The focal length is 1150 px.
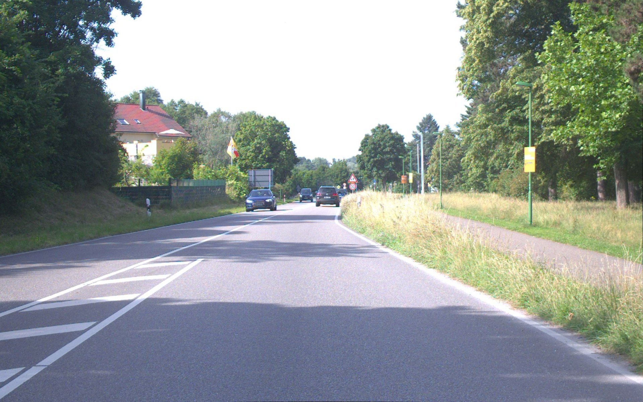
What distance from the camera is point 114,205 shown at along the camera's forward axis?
51723 millimetres

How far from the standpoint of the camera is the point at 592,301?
1310 cm

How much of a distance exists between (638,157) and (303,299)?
4063 centimetres

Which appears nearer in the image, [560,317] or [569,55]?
[560,317]

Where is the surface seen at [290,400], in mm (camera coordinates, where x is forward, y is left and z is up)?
(8164, 203, -1435)

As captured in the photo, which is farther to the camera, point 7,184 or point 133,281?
point 7,184

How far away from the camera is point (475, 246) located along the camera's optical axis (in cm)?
1959

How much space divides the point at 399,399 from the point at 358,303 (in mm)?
6516

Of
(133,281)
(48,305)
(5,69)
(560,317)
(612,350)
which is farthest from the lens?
(5,69)

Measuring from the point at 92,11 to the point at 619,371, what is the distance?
128ft

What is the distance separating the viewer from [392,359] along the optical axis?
10.2 meters

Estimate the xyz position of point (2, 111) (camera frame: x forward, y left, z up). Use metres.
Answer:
(31.20, 8.62, 2.31)

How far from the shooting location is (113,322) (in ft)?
40.9

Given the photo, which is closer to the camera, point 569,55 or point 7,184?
point 7,184

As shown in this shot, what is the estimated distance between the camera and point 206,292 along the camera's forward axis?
15.9 metres

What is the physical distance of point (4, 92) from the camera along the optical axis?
33.5 meters

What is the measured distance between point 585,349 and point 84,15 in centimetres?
3771

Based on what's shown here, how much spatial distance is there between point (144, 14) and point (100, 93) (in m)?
5.13

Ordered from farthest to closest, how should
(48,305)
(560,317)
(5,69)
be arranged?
(5,69) → (48,305) → (560,317)

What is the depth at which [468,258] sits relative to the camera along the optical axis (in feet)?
62.8

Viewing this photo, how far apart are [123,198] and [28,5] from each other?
14.2m

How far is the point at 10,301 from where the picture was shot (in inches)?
590

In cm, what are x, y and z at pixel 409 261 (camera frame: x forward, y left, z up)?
(2306, -181, -128)
